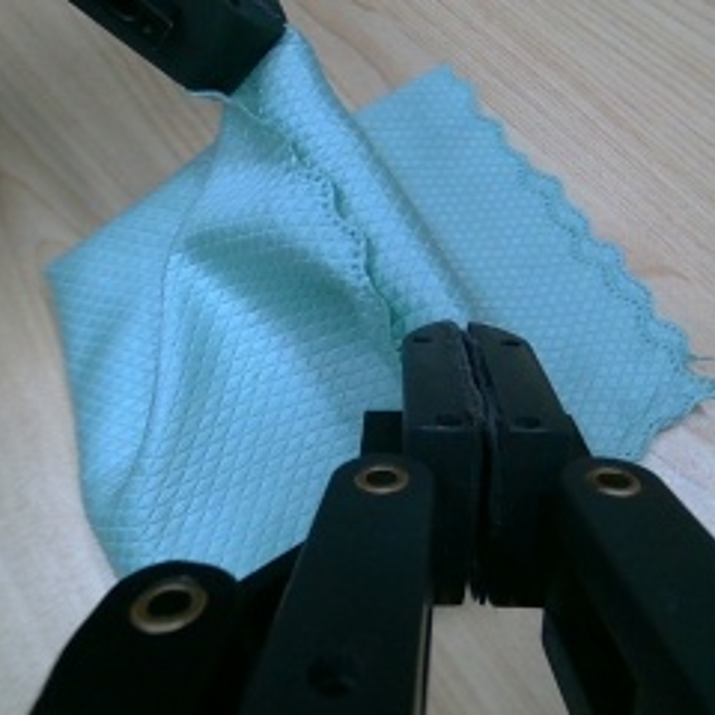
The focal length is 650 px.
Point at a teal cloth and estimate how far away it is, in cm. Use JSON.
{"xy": [379, 195], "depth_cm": 13.2}
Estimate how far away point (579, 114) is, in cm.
19.6
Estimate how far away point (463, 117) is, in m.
0.194
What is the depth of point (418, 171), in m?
0.186
